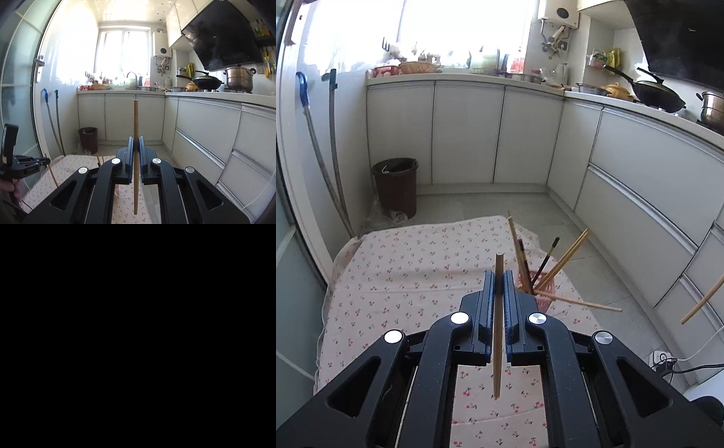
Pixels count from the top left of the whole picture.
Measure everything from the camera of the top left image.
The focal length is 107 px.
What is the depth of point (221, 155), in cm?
41.2
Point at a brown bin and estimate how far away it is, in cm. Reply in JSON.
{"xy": [88, 139], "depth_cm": 111.4}
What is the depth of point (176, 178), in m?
0.064
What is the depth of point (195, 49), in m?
1.026
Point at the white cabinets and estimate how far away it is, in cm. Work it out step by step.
Position in the image: (120, 117)
Endpoints: (118, 140), (120, 95)
Span in pixels = sqrt((120 - 118)**2 + (140 - 95)**2) = 45 px
Real span ~ 60.8 cm
Depth = focal length * real span / span in pixels = 107 * 60.8 / 45 = 144.6 cm
